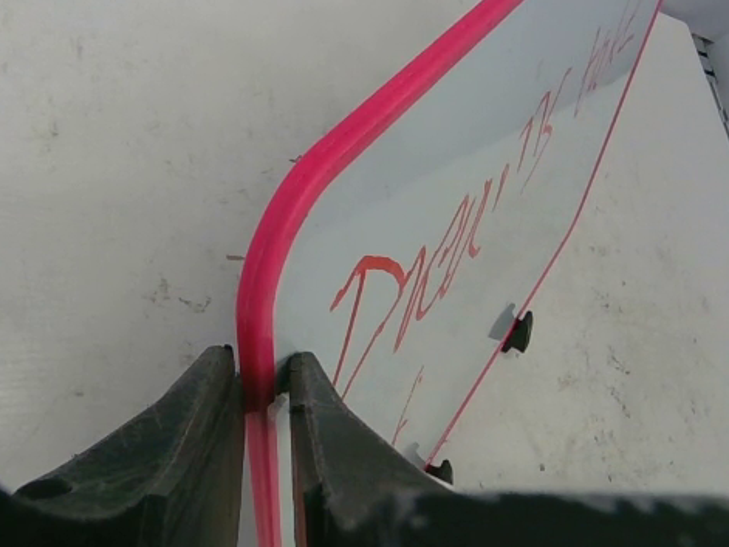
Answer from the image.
Tell me how much more distant pixel column 573, row 261 is than pixel column 443, row 290. In centimeters, please. No need to be exact.
35
What's the range from the camera to pixel column 592, row 397? In centimeters, please. No need to be exact.
56
Depth reading at pixel column 164, row 541? In centimeters, please. No need to be exact.
6
